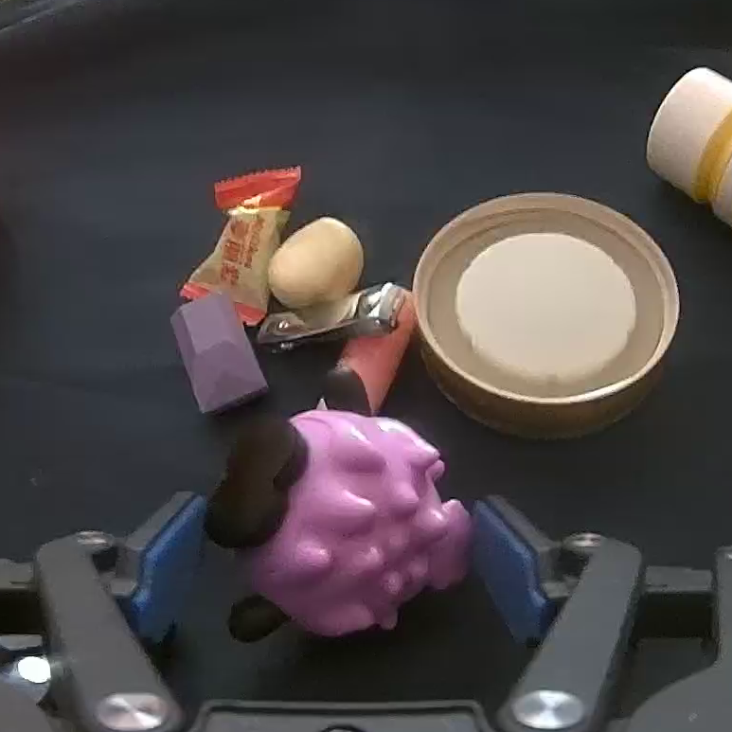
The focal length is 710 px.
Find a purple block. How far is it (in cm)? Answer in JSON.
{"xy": [222, 357], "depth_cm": 21.2}
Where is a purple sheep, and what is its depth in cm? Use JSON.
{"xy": [359, 551], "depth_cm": 12.6}
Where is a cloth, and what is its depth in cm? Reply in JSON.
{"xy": [454, 30], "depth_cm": 29.3}
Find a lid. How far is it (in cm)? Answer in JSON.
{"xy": [548, 314], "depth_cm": 19.3}
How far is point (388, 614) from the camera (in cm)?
13.1
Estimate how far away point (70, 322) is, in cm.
25.2
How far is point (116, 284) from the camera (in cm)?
25.9
